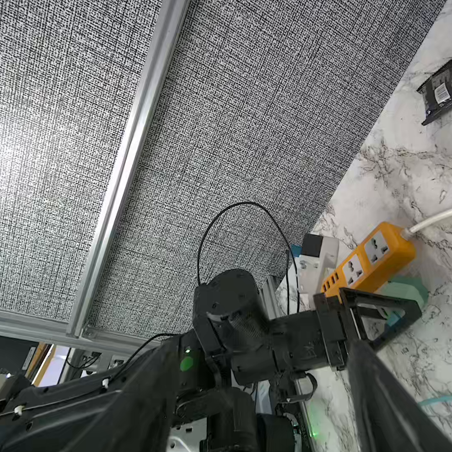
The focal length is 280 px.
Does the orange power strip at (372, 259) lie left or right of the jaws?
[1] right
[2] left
1
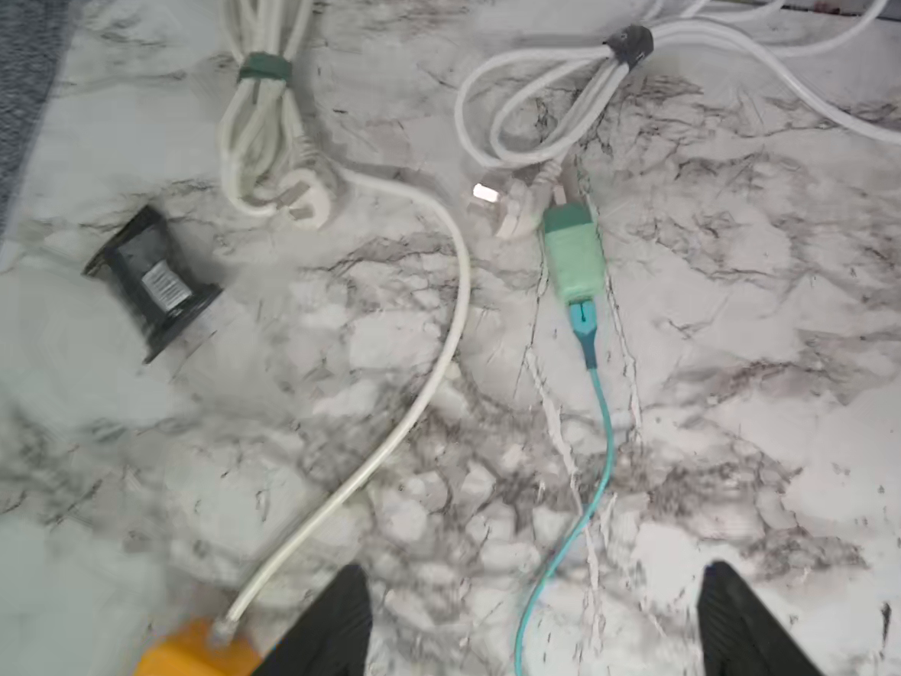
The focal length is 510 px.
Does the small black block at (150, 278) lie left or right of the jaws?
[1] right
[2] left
2
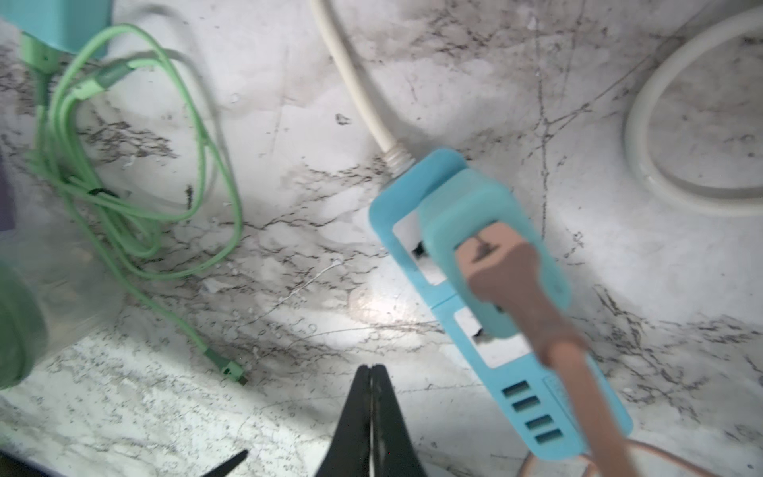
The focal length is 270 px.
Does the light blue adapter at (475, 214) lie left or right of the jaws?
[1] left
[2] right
2
